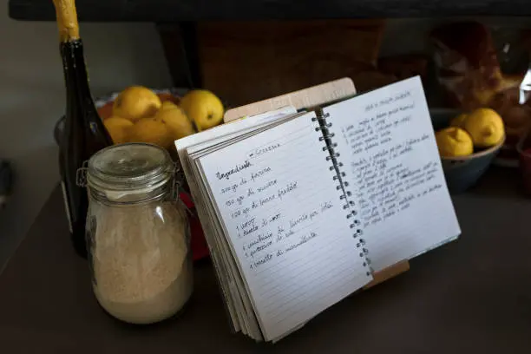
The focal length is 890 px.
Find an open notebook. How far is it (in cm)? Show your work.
Location: (316, 203)
Endpoints: (212, 258), (433, 140)
Apparent size = √((433 - 212)² + (258 - 140)²) = 251 px
Real size ≈ 28.2 cm
Distance = focal length · real size / apparent size = 890 · 28.2 / 251 = 100.0 cm
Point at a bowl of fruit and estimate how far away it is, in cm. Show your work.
Location: (156, 115)
Endpoints: (57, 124), (222, 110)
Apparent size = √((222 - 57)² + (124 - 110)²) = 166 px
Real size ≈ 20.7 cm
Distance = focal length · real size / apparent size = 890 · 20.7 / 166 = 111.0 cm
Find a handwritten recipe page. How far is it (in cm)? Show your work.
Location: (285, 223)
Endpoints: (259, 133), (311, 317)
Apparent size = √((311 - 259)² + (317 - 133)²) = 191 px
Real size ≈ 21.1 cm
Distance = focal length · real size / apparent size = 890 · 21.1 / 191 = 98.3 cm
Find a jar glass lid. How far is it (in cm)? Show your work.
Location: (129, 167)
Endpoints: (87, 172), (172, 162)
Apparent size = √((172 - 87)² + (172 - 162)²) = 86 px
Real size ≈ 9.1 cm
Distance = focal length · real size / apparent size = 890 · 9.1 / 86 = 94.2 cm
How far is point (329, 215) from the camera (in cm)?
101.4
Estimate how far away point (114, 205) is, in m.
0.94
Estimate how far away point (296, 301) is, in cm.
98.8
